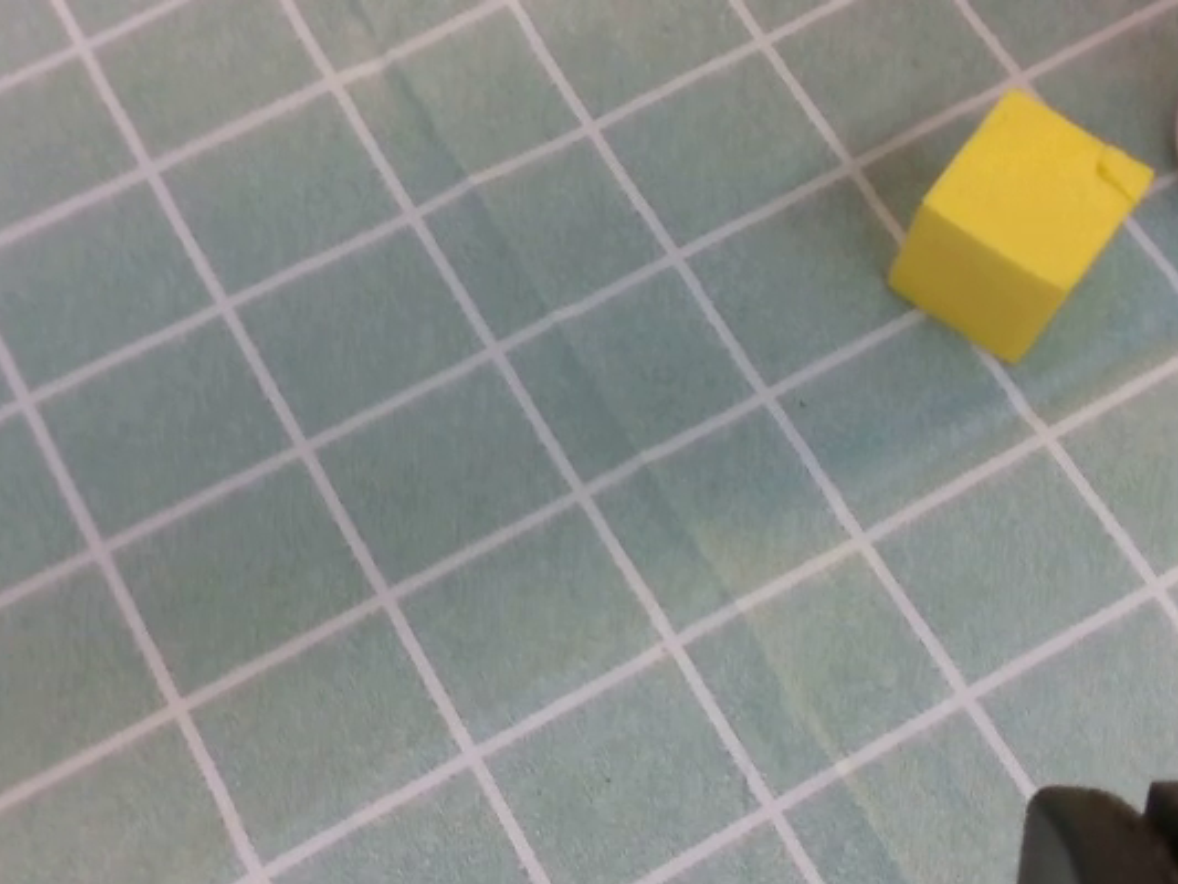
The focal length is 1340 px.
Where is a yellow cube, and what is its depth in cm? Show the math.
Pixel: (1015, 215)
Edges: (944, 172), (1082, 275)
Size in pixels = √((1082 - 944)² + (275 - 172)²) = 172 px
Actual size ≈ 3.5 cm
Depth = focal length × actual size / size in pixels = 1340 × 3.5 / 172 = 27.3 cm
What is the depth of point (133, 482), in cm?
29.6
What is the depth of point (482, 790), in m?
0.276
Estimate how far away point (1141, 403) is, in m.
0.302
